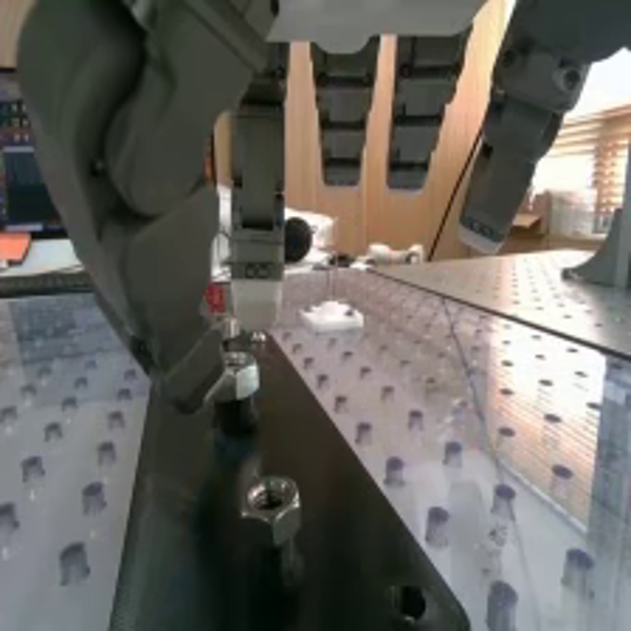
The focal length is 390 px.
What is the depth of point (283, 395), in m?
0.168
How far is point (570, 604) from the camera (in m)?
0.088
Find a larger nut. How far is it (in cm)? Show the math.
Position in the image: (271, 505)
Edges: (243, 511), (300, 511)
Size in the image = 300 - 243 = 57 px
Real size ≈ 1.2 cm
Depth = focal length × real size / size in the image = 390 × 1.2 / 57 = 8.2 cm
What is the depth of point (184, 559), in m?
0.091
